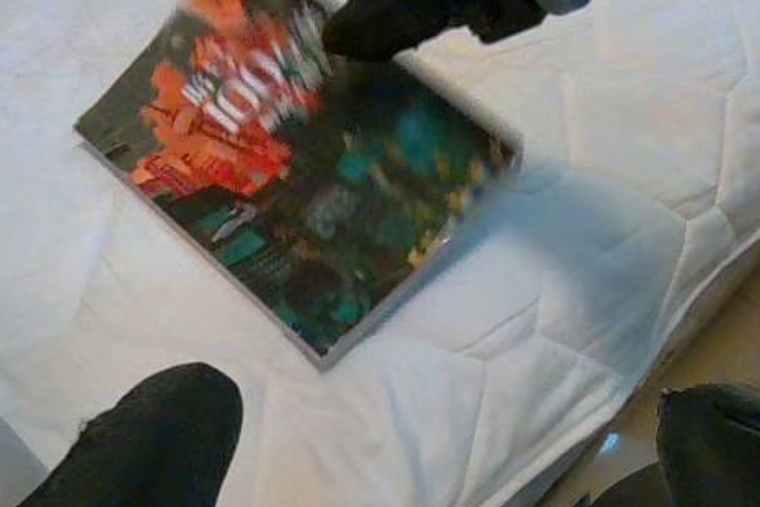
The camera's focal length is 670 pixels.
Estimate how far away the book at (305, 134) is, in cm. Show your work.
True size: about 13.0 cm
Opposite edges: (206, 251), (365, 64)
Size in the image = sqrt((365 - 206)^2 + (251 - 64)^2) = 245 px
Distance from the camera = focal length * true size / size in the image = 670 * 13.0 / 245 = 35.6 cm
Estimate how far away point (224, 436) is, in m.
0.097
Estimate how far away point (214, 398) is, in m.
0.094
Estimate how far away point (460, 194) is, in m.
0.340
